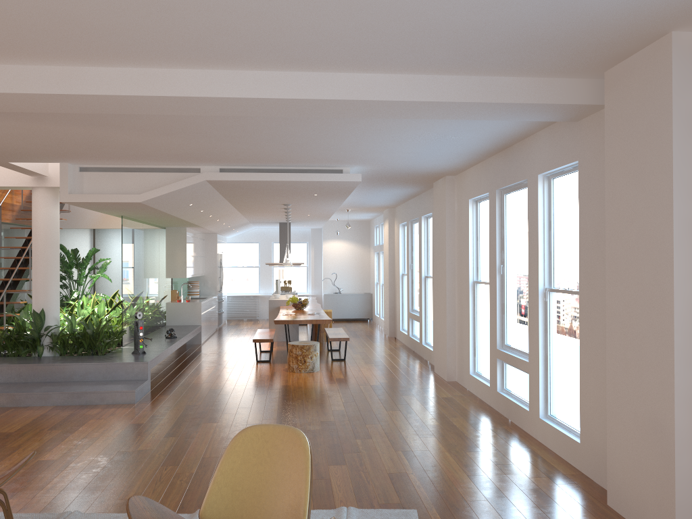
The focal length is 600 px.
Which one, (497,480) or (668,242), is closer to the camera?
(668,242)

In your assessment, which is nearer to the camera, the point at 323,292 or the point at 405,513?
the point at 405,513

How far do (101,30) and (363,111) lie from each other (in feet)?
5.73

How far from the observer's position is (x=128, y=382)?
23.5ft

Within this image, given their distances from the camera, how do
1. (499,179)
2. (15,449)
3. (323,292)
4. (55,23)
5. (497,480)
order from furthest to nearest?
(323,292) > (499,179) > (15,449) > (497,480) > (55,23)

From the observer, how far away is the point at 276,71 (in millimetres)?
3834

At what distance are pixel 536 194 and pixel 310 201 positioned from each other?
469 cm

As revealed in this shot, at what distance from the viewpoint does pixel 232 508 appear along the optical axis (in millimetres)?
2897

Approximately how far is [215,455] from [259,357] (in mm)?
5029

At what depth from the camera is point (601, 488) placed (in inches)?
163

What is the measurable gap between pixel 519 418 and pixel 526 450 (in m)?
0.73

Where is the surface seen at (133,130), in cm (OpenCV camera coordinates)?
(-182, -110, 512)

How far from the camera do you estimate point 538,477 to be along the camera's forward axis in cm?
436

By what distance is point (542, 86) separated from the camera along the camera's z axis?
3992 mm

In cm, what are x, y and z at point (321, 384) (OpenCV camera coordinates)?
(-32, 161, 771)

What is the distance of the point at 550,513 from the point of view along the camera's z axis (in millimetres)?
3744

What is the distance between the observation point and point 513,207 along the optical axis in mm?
6048

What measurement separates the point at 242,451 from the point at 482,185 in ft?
15.3

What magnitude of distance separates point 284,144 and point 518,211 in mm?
2378

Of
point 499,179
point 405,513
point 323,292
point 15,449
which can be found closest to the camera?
point 405,513

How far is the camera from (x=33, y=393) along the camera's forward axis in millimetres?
6614

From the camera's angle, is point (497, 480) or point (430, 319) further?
point (430, 319)

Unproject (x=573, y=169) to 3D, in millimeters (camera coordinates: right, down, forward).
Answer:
(1821, -723, 4799)
